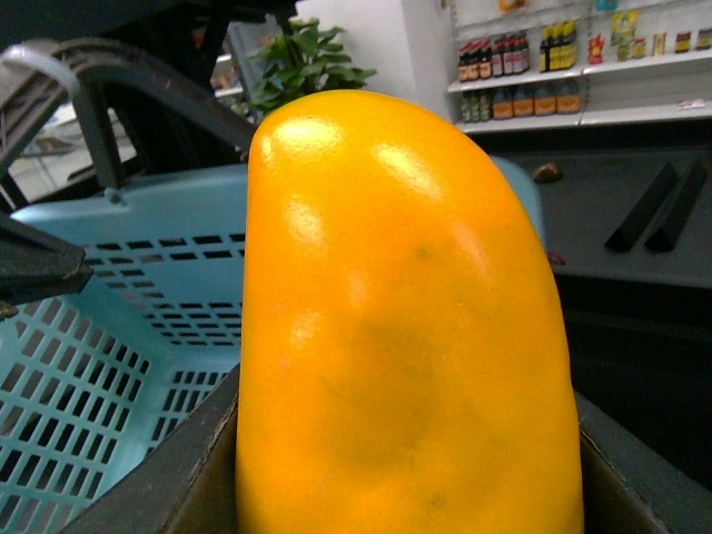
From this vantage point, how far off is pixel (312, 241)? 7 centimetres
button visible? no
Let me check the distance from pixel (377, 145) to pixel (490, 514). 6 centimetres
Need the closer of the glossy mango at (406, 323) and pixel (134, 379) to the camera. the glossy mango at (406, 323)
